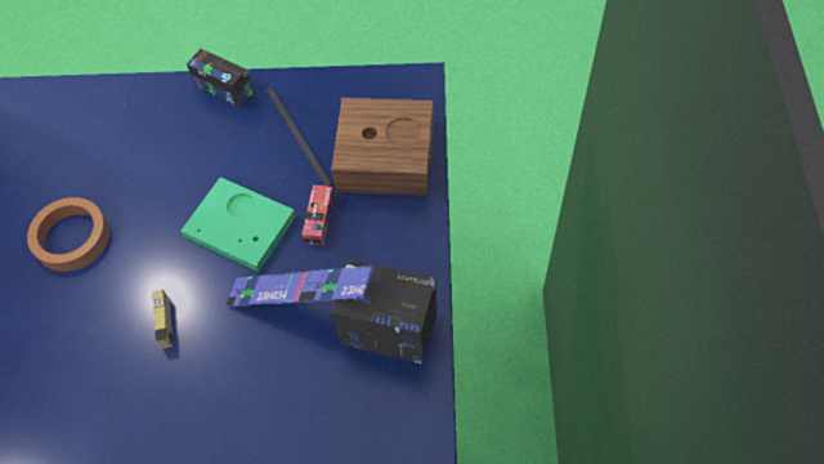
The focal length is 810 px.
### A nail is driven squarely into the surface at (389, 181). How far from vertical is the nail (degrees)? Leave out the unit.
90

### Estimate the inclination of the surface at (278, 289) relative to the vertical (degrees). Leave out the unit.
58

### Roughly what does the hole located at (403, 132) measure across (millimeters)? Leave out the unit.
48

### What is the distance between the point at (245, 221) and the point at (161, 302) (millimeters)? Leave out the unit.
152

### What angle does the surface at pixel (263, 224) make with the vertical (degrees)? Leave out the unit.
90

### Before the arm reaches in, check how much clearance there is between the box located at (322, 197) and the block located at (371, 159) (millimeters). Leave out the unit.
8

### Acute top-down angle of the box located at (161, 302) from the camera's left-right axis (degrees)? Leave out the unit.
77

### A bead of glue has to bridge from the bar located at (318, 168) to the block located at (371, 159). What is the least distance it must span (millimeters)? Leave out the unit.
8

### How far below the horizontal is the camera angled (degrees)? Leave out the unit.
60

